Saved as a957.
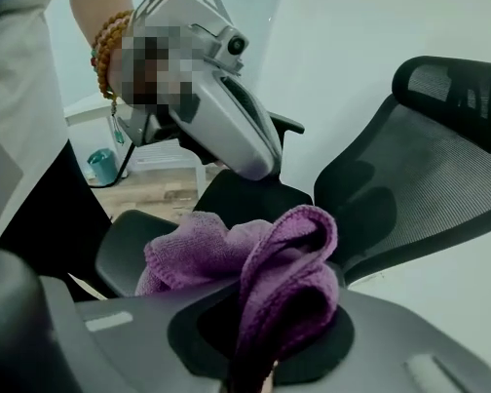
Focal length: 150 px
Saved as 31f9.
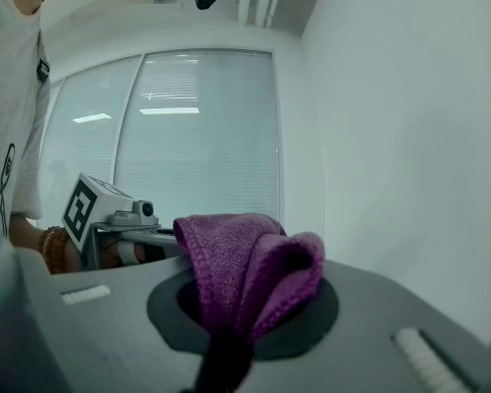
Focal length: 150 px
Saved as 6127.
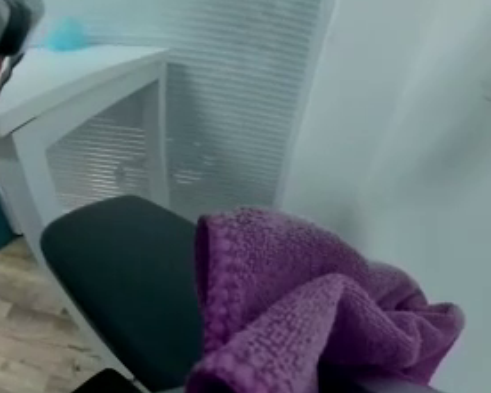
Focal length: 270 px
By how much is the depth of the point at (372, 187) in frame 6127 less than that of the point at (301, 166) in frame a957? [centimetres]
22.8
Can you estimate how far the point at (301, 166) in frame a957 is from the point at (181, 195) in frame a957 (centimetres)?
100.9
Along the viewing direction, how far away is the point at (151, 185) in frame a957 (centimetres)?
131.0
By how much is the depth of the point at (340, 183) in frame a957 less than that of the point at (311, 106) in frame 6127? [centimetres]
39.6
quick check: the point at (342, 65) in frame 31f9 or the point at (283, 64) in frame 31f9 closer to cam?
point at (342, 65) in frame 31f9
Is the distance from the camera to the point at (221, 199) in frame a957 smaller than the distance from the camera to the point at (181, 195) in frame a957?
Yes
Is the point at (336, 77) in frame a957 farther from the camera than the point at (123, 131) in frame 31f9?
No
